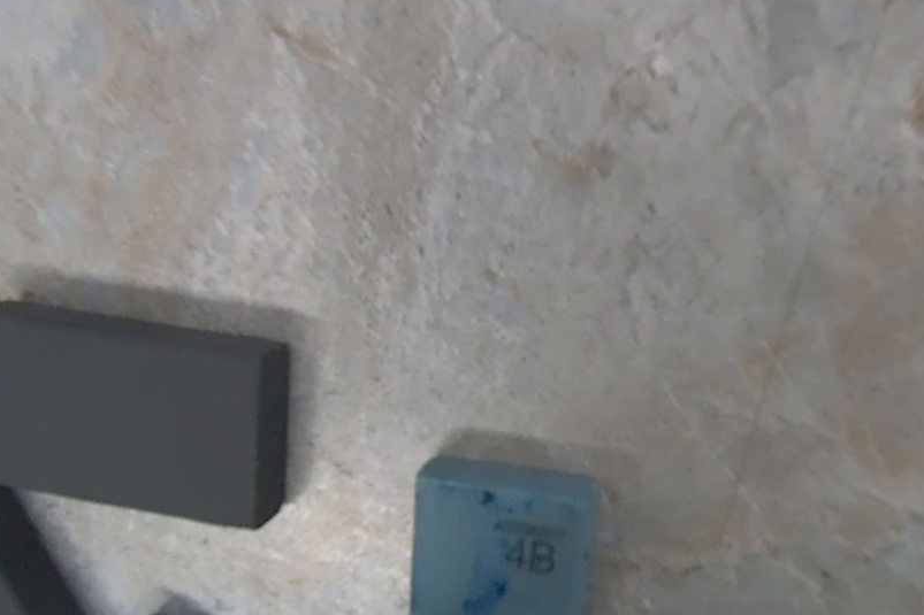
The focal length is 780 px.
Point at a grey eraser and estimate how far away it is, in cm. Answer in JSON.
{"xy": [115, 410], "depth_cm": 10.9}
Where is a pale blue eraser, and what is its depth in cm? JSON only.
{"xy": [506, 521], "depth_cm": 10.5}
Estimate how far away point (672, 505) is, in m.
0.112
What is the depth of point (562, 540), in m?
0.105
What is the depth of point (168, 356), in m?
0.106
